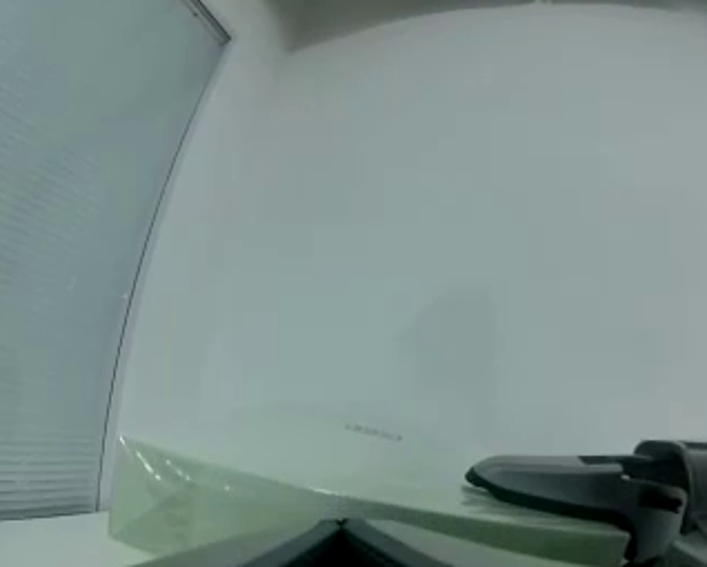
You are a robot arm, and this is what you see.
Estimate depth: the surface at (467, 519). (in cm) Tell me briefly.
The surface at (467, 519) appears at a camera distance of 10.2 cm.
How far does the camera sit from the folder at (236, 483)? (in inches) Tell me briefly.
Along the camera's viewing axis, the folder at (236, 483) is 4.6 in out.
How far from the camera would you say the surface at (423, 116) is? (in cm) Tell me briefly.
In this image, the depth of the surface at (423, 116) is roughly 105.8 cm.
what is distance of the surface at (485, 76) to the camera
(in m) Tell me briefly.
The distance between the lens and the surface at (485, 76) is 1.039 m.
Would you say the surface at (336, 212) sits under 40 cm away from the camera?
No.
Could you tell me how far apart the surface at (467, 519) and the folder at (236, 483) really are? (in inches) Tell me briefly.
Taking depth into account, the surface at (467, 519) and the folder at (236, 483) are 3.8 in apart.
